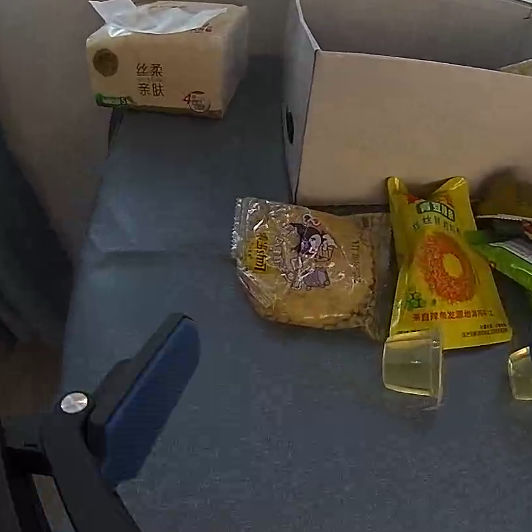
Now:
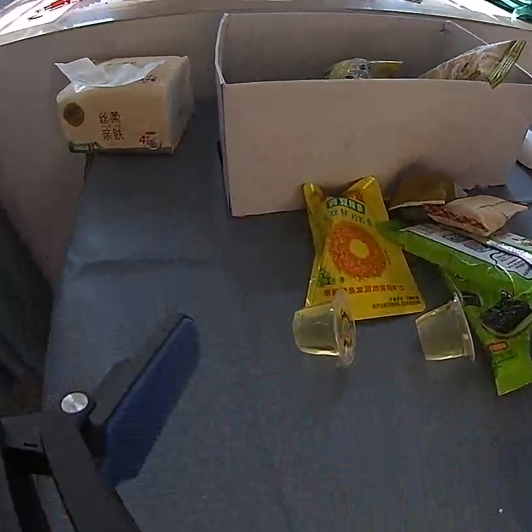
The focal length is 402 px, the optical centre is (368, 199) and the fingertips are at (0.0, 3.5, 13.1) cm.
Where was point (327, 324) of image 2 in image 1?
[422, 363]
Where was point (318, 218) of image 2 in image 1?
[404, 222]
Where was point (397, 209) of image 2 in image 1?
[488, 219]
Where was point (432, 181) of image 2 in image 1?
out of view
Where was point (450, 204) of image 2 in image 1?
out of view
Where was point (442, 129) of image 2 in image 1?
out of view
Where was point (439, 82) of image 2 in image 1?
out of view
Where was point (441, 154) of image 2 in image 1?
out of view
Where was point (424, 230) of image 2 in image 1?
[519, 249]
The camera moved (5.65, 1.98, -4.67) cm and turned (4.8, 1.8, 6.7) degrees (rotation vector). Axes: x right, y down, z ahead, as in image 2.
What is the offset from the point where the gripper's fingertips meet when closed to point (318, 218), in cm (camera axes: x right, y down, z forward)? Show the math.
Same point in image 1: (404, 222)
Lens distortion: small
Corrected for the turn = (404, 222) rotated by (-4.8, -1.8, -6.7) degrees = (396, 252)
Disparity in x = 396 - 318 = 78 px
Pixels from centre = 396 - 368 = 28 px
Depth = (focal length · move right - pixels from centre · move ahead) / disparity = (402 · 5.65 - 28 · (-4.67)) / 78 = (2271.3 - (-130.76)) / 78 = 2402.06 / 78 = 30.8 cm
Right of the camera = (x - centre x) · depth / focal length = (318 - 368) · 30.8 / 402 = -3.8 cm
Down from the camera = (y - centre y) · depth / focal length = (218 - 199) · 30.8 / 402 = 1.5 cm
Offset = (right, down, depth) - fingertips = (-3.8, 1.5, 30.8) - (0.0, 3.5, 13.1) = (-3.8, -2.0, 17.7) cm
Between the fingers? no
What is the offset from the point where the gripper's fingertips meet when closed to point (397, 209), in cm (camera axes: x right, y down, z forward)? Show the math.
Same point in image 1: (488, 219)
Lens distortion: small
Corrected for the turn = (488, 219) rotated by (-4.8, -1.8, -6.7) degrees = (479, 239)
Disparity in x = 479 - 397 = 82 px
Pixels from centre = 479 - 368 = 111 px
Depth = (focal length · move right - pixels from centre · move ahead) / disparity = (402 · 5.65 - 111 · (-4.67)) / 82 = (2271.3 - (-518.37)) / 82 = 2789.67 / 82 = 34.0 cm
Right of the camera = (x - centre x) · depth / focal length = (397 - 368) · 34.0 / 402 = 2.5 cm
Down from the camera = (y - centre y) · depth / focal length = (209 - 199) · 34.0 / 402 = 0.8 cm
Offset = (right, down, depth) - fingertips = (2.5, 0.8, 34.0) - (0.0, 3.5, 13.1) = (2.5, -2.7, 20.9) cm
Between the fingers? no
